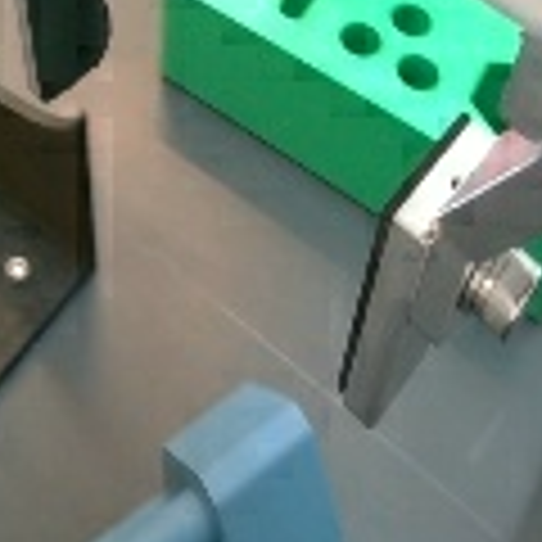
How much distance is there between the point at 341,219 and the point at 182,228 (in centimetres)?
8.3

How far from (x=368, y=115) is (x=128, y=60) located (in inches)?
5.93

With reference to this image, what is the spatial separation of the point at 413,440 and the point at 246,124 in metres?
0.161

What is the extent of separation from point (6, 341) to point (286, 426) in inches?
5.55

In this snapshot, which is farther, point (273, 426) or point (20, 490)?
point (20, 490)

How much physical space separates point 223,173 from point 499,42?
148 millimetres

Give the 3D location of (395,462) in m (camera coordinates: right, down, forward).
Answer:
(0.053, 0.063, 0.313)

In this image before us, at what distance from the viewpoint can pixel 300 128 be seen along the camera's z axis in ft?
1.249

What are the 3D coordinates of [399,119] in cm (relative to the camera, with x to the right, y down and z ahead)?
(5.9, -5.3, 34.6)

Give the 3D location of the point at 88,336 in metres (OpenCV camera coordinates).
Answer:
(-0.086, 0.023, 0.322)

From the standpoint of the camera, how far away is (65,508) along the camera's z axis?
28.0 cm

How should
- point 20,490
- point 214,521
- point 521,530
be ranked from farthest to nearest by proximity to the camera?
1. point 521,530
2. point 20,490
3. point 214,521

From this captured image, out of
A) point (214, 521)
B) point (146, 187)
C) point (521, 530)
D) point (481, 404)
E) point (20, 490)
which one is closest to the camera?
point (214, 521)

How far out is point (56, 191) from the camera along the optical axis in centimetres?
31.6

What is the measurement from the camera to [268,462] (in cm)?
23.8

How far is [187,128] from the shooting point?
0.398 m

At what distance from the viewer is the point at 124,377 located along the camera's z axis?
0.314m

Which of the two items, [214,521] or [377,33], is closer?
[214,521]

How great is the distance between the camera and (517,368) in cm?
34.7

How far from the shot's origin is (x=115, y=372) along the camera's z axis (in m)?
0.315

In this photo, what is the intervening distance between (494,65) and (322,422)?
0.545 ft

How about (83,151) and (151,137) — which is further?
(151,137)

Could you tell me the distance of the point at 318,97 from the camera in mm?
365
